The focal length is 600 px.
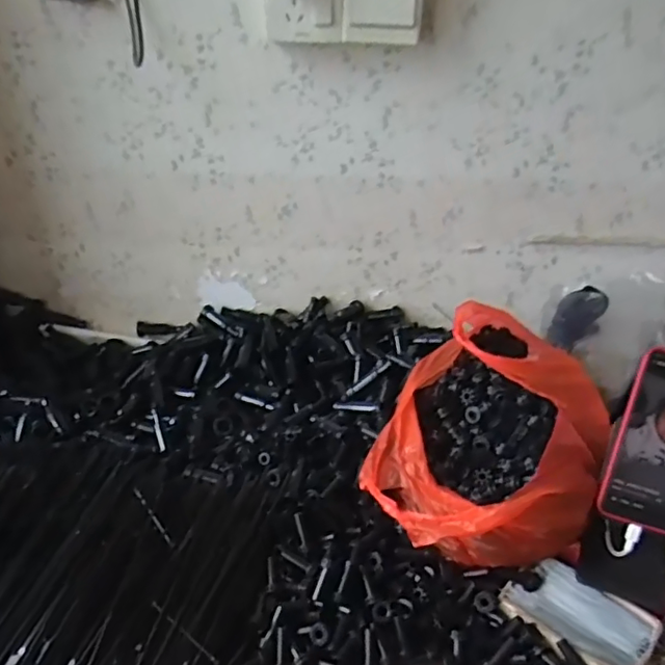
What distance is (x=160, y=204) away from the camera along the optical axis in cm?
84.7

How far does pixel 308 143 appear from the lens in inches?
31.74

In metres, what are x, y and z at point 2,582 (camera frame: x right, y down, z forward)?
(-0.290, 0.220, 0.500)

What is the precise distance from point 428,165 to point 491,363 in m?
0.29

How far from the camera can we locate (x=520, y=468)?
1.903ft

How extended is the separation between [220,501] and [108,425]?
216mm

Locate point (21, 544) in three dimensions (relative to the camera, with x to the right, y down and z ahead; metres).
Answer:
(-0.286, 0.196, 0.528)

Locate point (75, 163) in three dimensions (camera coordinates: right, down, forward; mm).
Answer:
(-343, -220, 835)

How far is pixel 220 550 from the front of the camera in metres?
0.54

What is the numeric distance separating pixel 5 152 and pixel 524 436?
0.76m

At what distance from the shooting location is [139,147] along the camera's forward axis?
0.82 meters

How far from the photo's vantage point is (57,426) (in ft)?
2.34

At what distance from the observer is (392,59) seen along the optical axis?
76.2cm

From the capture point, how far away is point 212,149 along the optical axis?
816 millimetres

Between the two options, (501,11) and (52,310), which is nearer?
(501,11)

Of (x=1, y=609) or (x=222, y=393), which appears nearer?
(x=1, y=609)

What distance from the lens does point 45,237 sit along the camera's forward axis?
87.7cm

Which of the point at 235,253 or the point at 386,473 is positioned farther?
the point at 235,253

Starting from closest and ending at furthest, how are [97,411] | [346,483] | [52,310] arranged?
[346,483] → [97,411] → [52,310]

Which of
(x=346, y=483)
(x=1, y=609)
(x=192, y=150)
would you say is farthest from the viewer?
(x=192, y=150)

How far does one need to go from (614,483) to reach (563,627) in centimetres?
14.0

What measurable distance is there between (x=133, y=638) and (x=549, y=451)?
40.6 centimetres

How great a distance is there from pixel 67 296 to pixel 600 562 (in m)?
0.80
